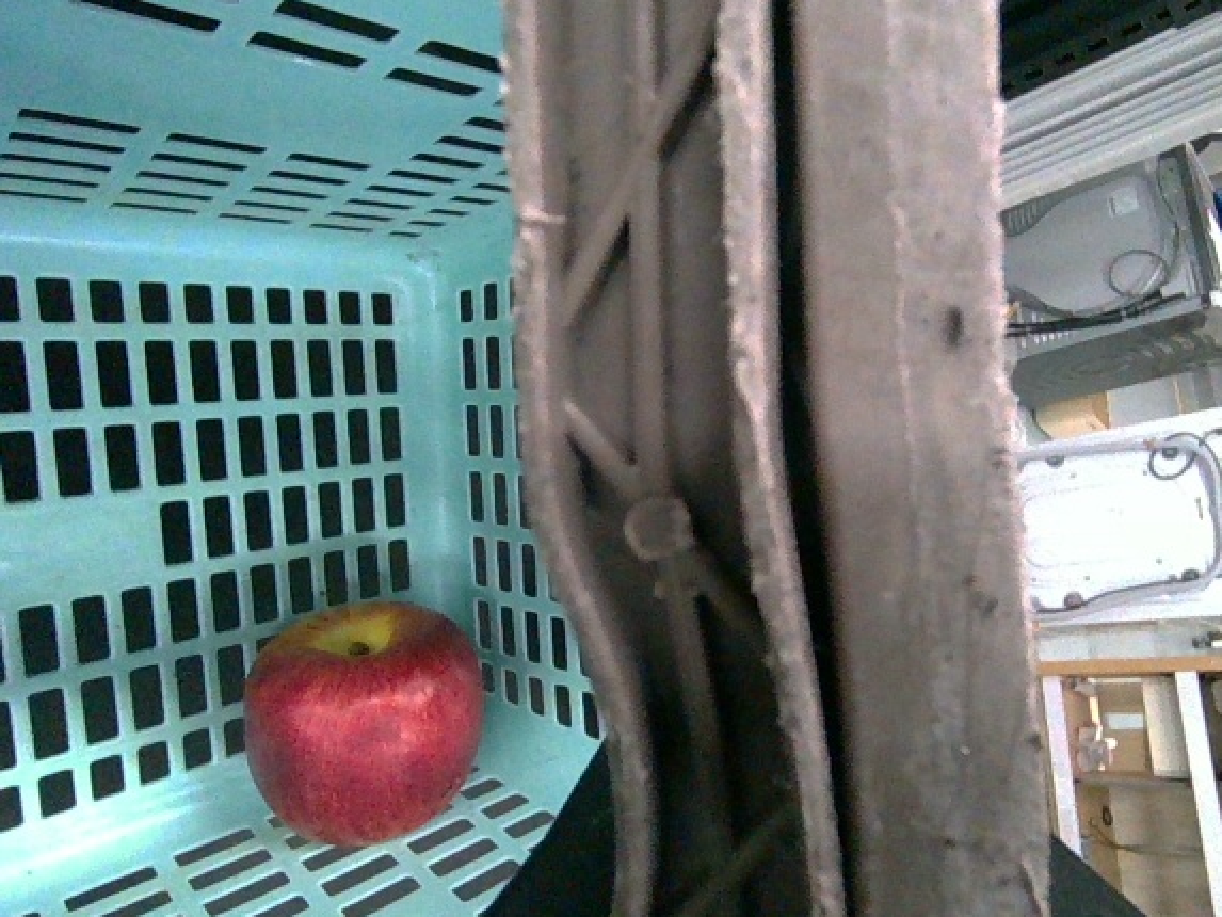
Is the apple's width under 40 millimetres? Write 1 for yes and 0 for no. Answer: 0
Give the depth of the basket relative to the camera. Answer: 294 millimetres
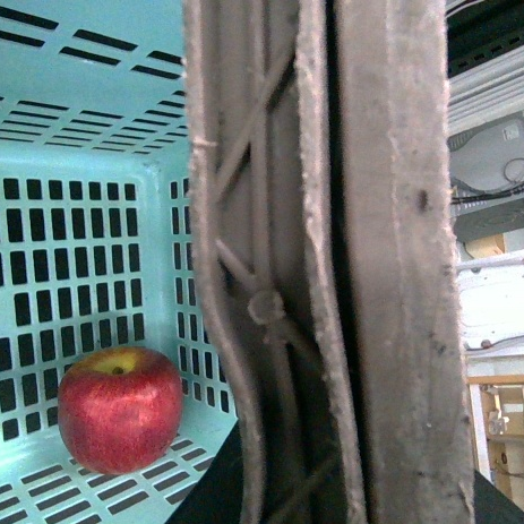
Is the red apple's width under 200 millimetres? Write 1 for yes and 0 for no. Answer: 1
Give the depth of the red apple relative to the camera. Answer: 268 millimetres
